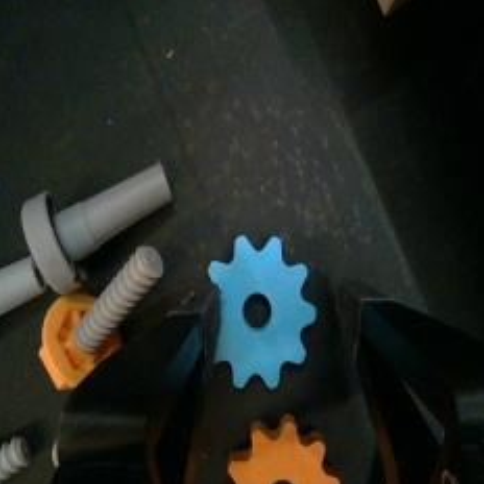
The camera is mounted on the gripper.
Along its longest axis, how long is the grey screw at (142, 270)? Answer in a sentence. It's about 0.045 meters long.
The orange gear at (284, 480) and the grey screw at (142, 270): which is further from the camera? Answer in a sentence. The orange gear is deeper.
